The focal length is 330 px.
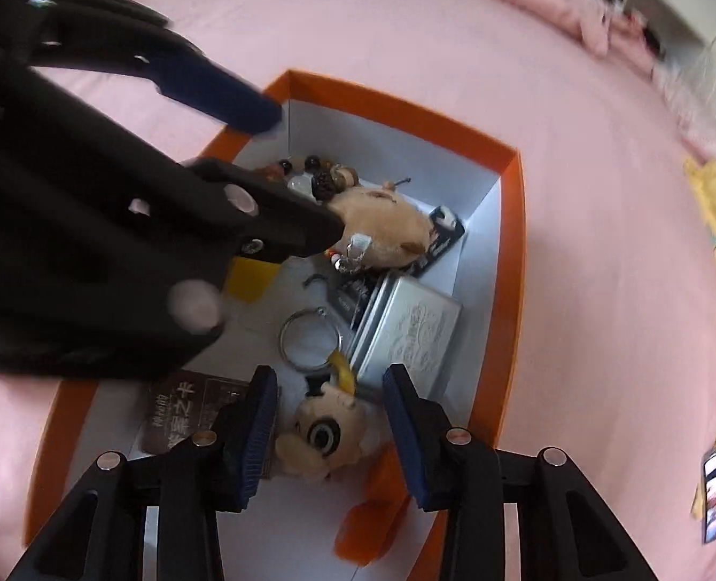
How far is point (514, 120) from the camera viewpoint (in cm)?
23.2

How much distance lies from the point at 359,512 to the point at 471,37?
469 mm

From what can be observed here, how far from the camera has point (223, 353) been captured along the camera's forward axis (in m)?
0.131

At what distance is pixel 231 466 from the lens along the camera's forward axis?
2.57 inches

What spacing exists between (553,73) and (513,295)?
16.40 inches

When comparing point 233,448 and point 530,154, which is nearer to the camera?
point 233,448

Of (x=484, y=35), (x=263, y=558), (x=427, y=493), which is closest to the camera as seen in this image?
(x=427, y=493)

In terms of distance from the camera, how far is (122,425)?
98 millimetres

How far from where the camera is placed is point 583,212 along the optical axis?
0.202 meters

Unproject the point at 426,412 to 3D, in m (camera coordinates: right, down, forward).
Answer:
(0.020, 0.034, 0.087)

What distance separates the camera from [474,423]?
92mm

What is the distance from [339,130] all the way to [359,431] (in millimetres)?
145

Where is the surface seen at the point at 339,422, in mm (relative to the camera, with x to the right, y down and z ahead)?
(-6, 44, 103)

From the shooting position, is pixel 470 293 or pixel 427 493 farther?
pixel 470 293

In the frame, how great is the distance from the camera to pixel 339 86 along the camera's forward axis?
137mm

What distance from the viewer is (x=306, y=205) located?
3.05 inches

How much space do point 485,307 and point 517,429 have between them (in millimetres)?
69

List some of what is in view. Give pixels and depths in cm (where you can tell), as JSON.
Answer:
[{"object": "dark card", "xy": [185, 408], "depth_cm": 11.3}, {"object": "silver tin", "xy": [405, 339], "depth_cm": 12.1}, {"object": "key ring", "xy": [308, 339]}]
